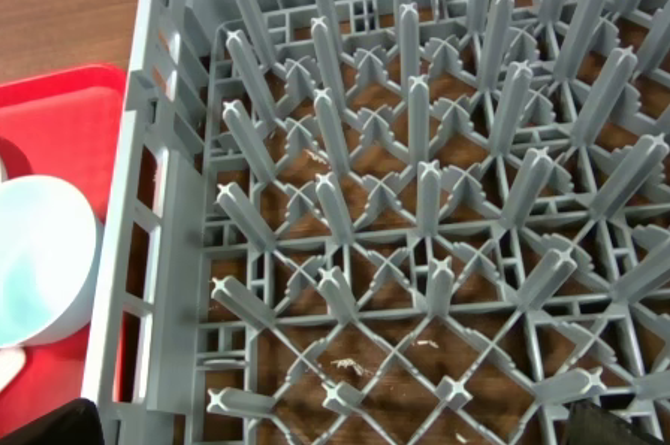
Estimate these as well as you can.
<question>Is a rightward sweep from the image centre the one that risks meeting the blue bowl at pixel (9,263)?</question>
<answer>no</answer>
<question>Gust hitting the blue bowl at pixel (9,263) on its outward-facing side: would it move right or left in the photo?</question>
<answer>right</answer>
